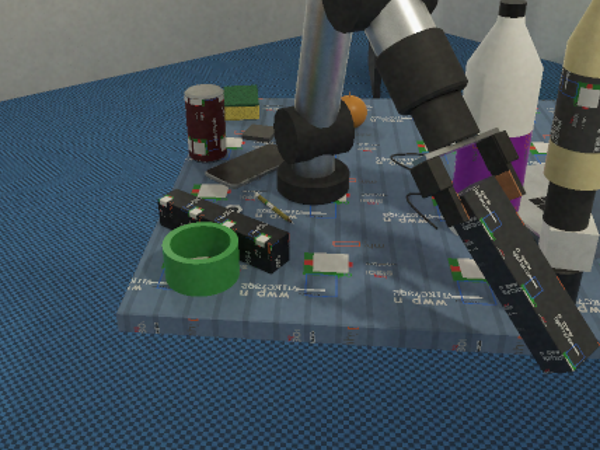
### What is the direct line distance between the box seen at [523, 279] and the sponge seen at [241, 103]? Use a full sentence.
Between the box seen at [523, 279] and the sponge seen at [241, 103], the distance is 75.0 cm.

### I want to know how far the box seen at [523, 279] is from the camera. Use a full sentence.
The camera is separated from the box seen at [523, 279] by 65.5 cm.

### Where along the depth axis is the surface at [360, 189], counting from the camera? Use a full sentence.
The surface at [360, 189] lies at roughly 104.5 cm from the camera.

### Roughly how far is the surface at [248, 111] from the bottle seen at [597, 76] in the actual scene? Use a full sentence.
The Euclidean distance from the surface at [248, 111] to the bottle seen at [597, 76] measures 75.3 cm.

### I'd like to know the distance between the surface at [237, 159] and the surface at [166, 143]. Use a full sentence.
The direct distance between the surface at [237, 159] and the surface at [166, 143] works out to 168.8 cm.

### Say which is nearer to the lens: the bottle seen at [597, 76] or the surface at [166, 143]. Use a full sentence.
Out of the bottle seen at [597, 76] and the surface at [166, 143], closest to the camera is the bottle seen at [597, 76].

### How far do you reckon the surface at [265, 110] is from the surface at [360, 189]? Use a full sentence.
The vector from the surface at [265, 110] to the surface at [360, 189] has a length of 37.3 cm.

